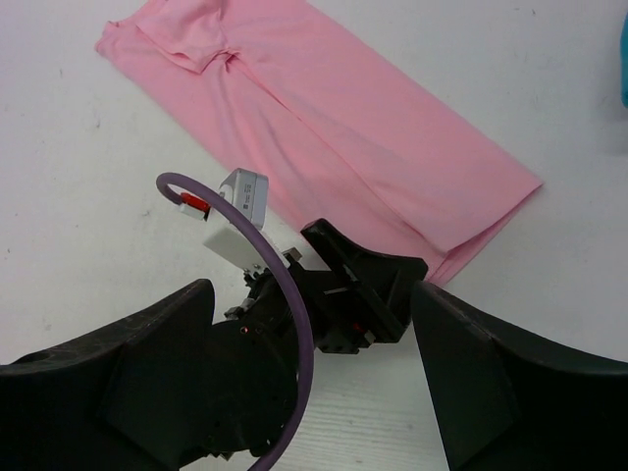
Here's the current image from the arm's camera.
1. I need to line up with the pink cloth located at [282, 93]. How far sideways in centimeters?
left: 3.3 cm
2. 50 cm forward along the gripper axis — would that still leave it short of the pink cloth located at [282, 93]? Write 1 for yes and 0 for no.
0
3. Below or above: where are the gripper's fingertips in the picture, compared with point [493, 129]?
below
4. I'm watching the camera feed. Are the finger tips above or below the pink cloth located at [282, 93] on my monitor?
below
